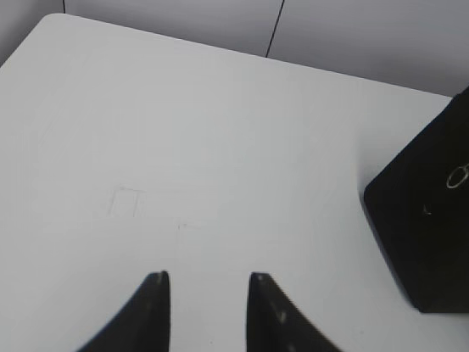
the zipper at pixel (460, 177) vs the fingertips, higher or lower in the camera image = higher
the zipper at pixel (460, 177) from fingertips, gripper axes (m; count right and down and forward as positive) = +0.201, +0.035, +0.218
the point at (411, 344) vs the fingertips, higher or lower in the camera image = lower
